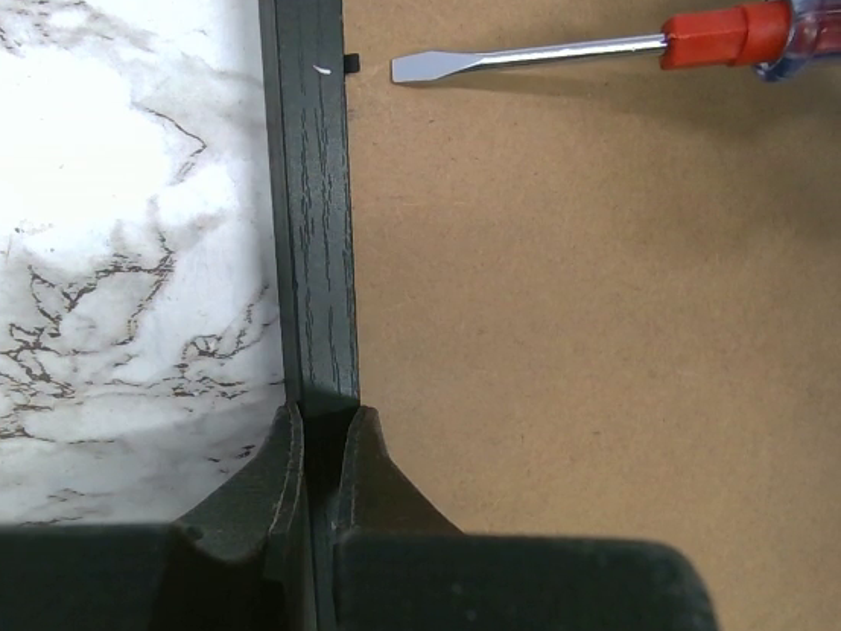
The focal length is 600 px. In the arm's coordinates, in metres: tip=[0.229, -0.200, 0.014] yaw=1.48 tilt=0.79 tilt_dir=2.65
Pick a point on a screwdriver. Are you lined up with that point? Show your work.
Screwdriver: at (777, 34)
Where the gripper would land, going straight down: (322, 413)
Error right in the picture ~ 0.086 m
Error up in the picture ~ 0.088 m
Picture right, in the arm's axes = (cos(yaw), sin(yaw)) = (cos(1.48), sin(1.48)) = (0.091, 0.996)
Picture up, in the arm's axes = (-sin(yaw), cos(yaw)) = (-0.996, 0.091)
Move = error right * picture right + error up * picture up = 0.086 * (0.091, 0.996) + 0.088 * (-0.996, 0.091) = (-0.080, 0.094) m
Target = tip + move = (0.229, -0.200) + (-0.080, 0.094) = (0.149, -0.106) m
Distance to move = sqrt((-0.080)**2 + 0.094**2) = 0.123 m
Lined up (within 0.02 m)? 0.123 >= 0.02, so no
